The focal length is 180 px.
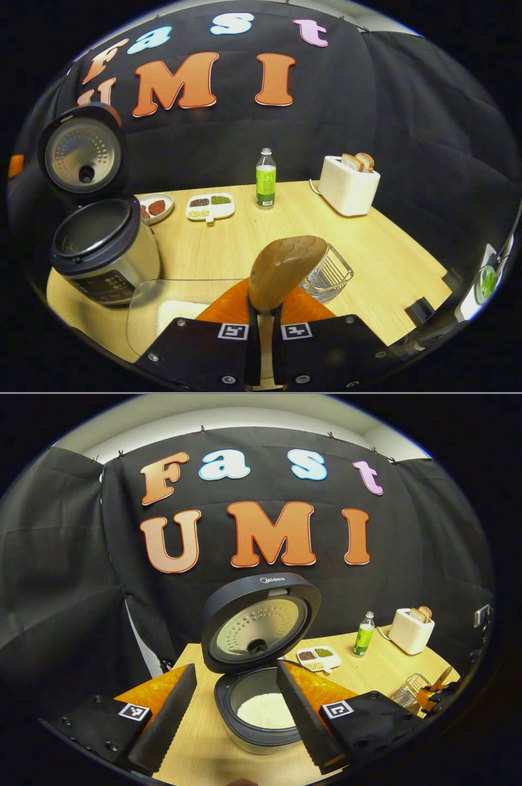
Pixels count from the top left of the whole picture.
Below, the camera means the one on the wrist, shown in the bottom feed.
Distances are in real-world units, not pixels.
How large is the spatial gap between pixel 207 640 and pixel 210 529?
0.57m

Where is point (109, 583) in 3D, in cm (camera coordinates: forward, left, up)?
(61.4, 74.4, 4.3)

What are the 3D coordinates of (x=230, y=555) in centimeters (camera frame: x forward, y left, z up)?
(68.5, 12.2, 15.8)

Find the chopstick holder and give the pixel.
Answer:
[407, 691]

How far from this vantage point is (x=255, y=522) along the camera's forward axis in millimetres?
649

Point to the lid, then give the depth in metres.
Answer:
(260, 622), 0.296 metres

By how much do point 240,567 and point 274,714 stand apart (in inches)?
23.49

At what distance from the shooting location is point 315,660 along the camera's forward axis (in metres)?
0.59

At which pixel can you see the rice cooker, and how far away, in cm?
(262, 715), 30.1 cm

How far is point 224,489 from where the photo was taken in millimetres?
613

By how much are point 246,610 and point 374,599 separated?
800 millimetres

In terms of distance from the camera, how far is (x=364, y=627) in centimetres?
56.9

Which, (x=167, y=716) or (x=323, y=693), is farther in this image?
(x=323, y=693)

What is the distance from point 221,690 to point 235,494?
0.76m

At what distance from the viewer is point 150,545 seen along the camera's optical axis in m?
0.66

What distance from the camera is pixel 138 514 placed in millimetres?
616

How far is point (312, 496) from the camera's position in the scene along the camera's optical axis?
0.63m

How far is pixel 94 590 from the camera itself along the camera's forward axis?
0.51 metres

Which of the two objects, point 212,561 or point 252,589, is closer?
point 252,589

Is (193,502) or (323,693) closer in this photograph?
(323,693)
